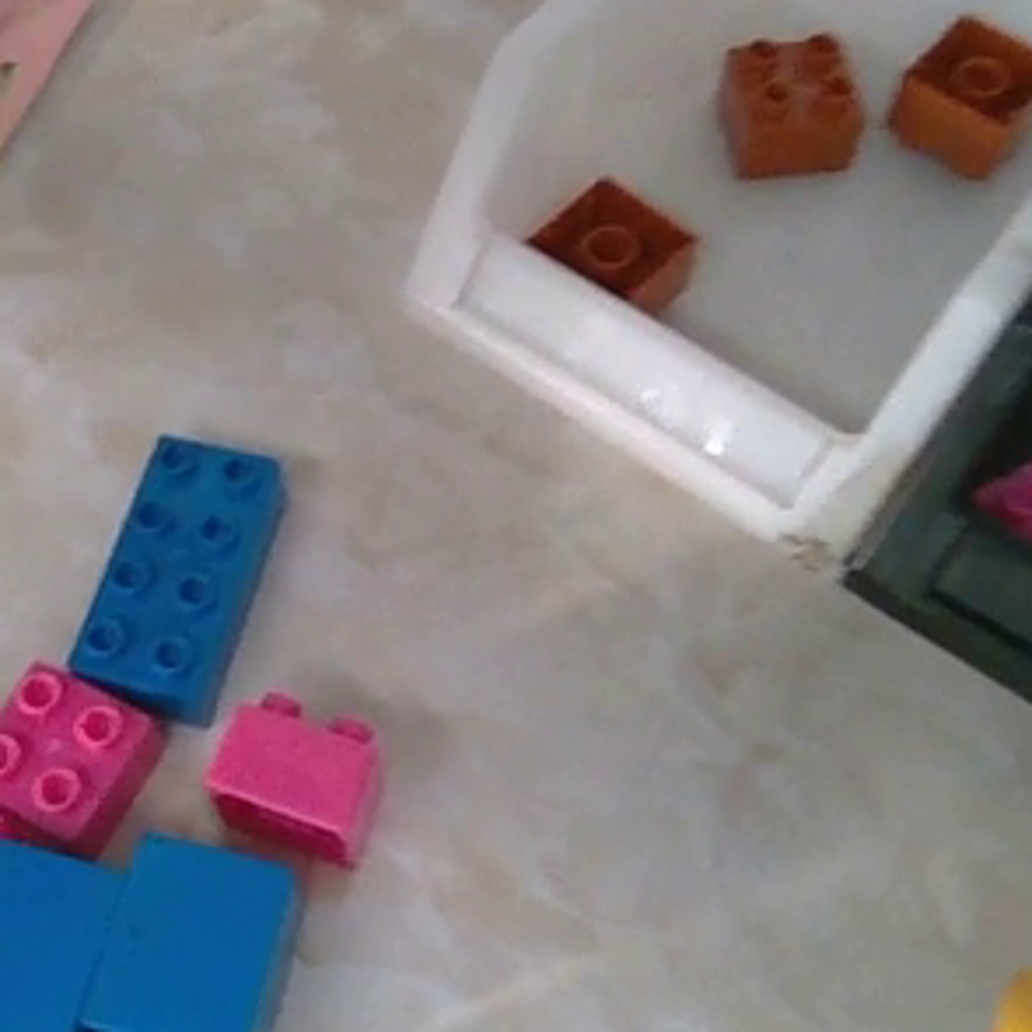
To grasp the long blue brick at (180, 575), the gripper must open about 35 millimeters.
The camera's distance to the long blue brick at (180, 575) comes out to 312 millimeters.
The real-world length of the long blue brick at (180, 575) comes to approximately 64 millimeters.
